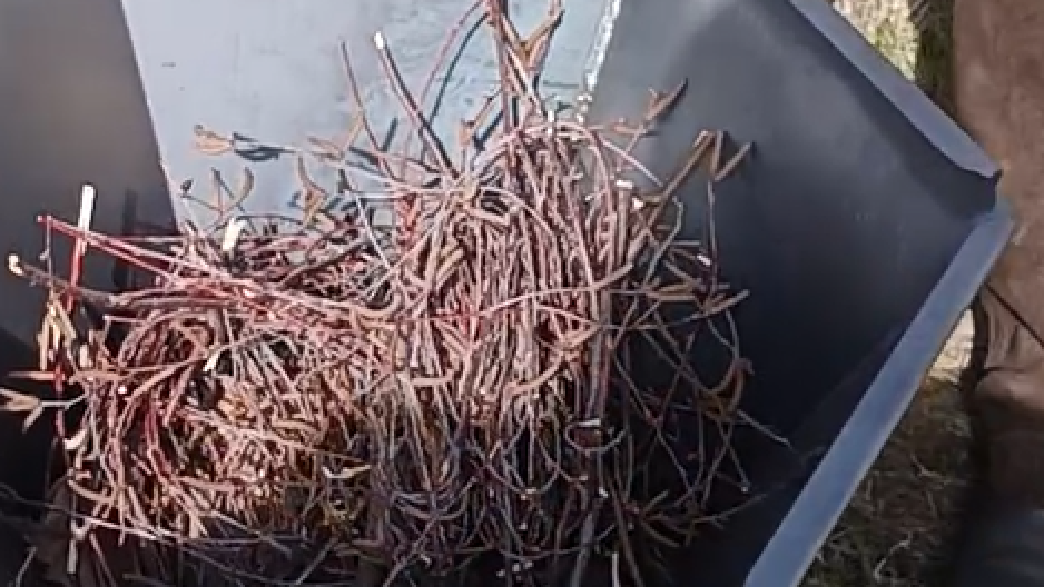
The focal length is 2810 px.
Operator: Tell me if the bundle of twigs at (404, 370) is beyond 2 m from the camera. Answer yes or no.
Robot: No.
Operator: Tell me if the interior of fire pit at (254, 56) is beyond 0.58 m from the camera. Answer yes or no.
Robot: Yes.
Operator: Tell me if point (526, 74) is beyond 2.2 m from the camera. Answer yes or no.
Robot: No.
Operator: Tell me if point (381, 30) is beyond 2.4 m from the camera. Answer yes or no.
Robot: No.
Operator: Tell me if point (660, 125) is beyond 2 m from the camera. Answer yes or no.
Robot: No.
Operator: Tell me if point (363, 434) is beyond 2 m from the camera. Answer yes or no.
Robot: No.
